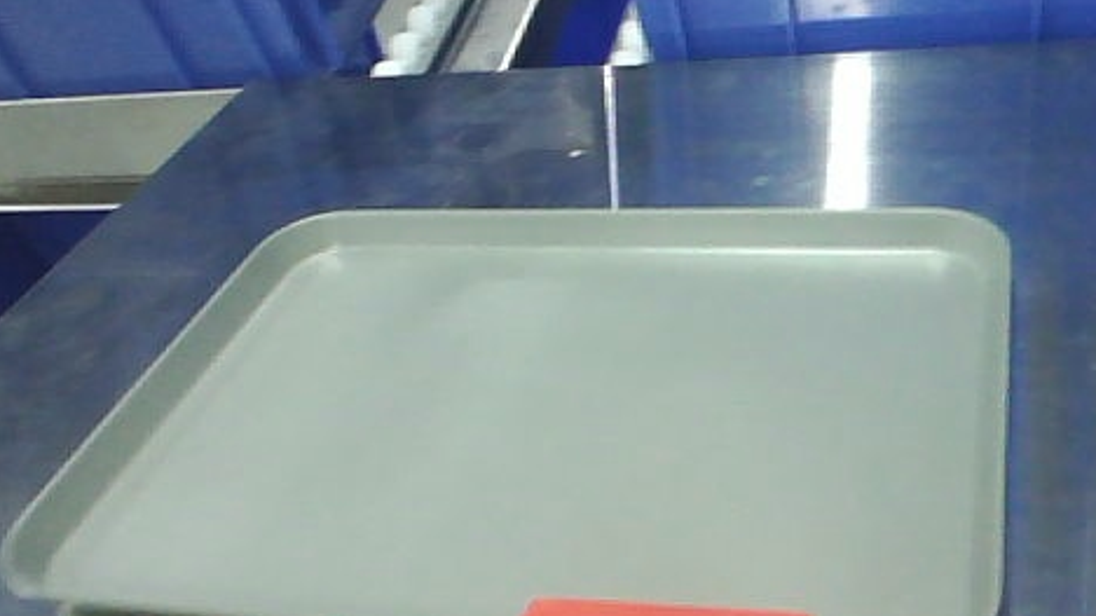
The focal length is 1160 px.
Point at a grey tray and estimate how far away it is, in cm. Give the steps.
Location: (429, 422)
Edge pixels: (110, 412), (1004, 436)
Apparent span = √((1004 − 110)² + (436 − 412)²) = 894 px
Physical span ≈ 34.5 cm
Depth = focal length × physical span ÷ apparent span = 1160 × 34.5 ÷ 894 = 44.8 cm
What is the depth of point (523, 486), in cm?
41.7
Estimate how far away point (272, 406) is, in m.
0.477
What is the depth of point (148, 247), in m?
0.601
